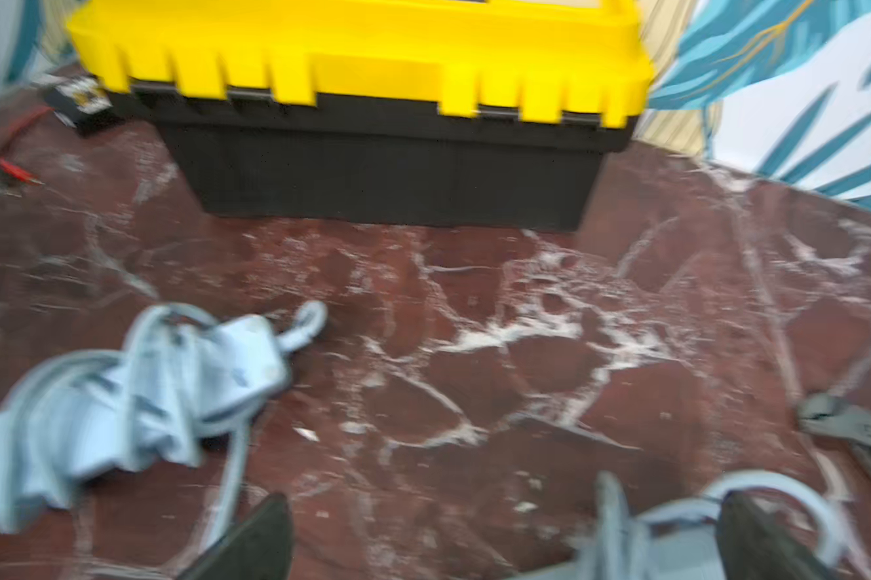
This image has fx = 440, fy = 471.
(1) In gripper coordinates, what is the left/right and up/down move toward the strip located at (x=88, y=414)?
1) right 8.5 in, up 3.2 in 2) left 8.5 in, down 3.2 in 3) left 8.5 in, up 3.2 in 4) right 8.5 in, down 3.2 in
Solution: 2
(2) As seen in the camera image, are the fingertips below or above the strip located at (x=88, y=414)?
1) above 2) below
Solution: 2
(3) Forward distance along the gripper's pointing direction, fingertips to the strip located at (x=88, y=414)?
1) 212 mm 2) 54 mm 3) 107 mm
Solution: 3
